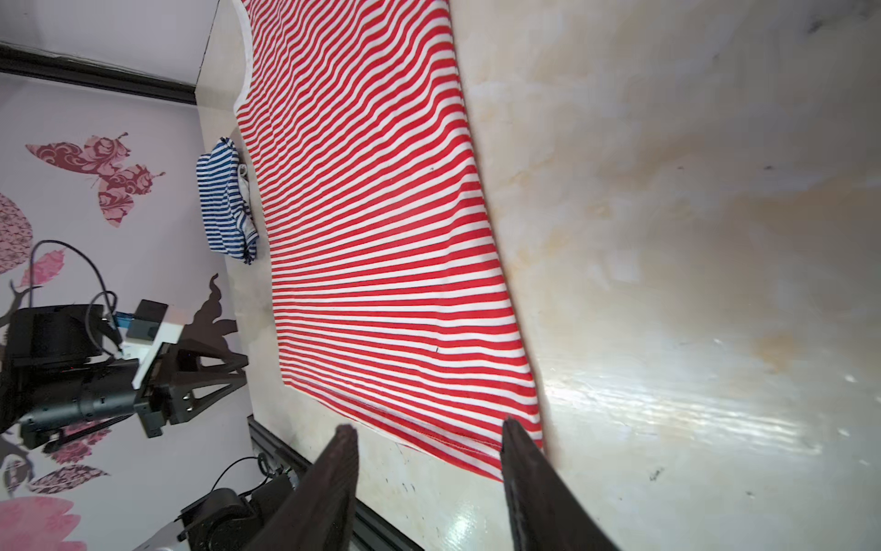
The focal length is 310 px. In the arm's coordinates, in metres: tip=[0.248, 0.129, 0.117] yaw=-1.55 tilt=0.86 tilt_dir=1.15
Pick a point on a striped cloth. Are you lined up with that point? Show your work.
Striped cloth: at (402, 347)
Where the gripper would land if lowered straight down: (566, 344)
Error right in the picture ≈ -0.135 m
Error up in the picture ≈ -0.039 m
Picture right, in the arm's axes = (cos(yaw), sin(yaw)) = (cos(-1.55), sin(-1.55)) = (0.021, -1.000)
Picture up, in the arm's axes = (-sin(yaw), cos(yaw)) = (1.000, 0.021)
Move = error right * picture right + error up * picture up = -0.135 * (0.021, -1.000) + (-0.039) * (1.000, 0.021) = (-0.042, 0.134) m
Goal = tip + move = (0.248, 0.129) + (-0.042, 0.134) = (0.206, 0.263) m
Distance to move = sqrt((-0.042)^2 + 0.134^2) = 0.140 m
Lined up (within 0.02 m)? 0.140 >= 0.02, so no
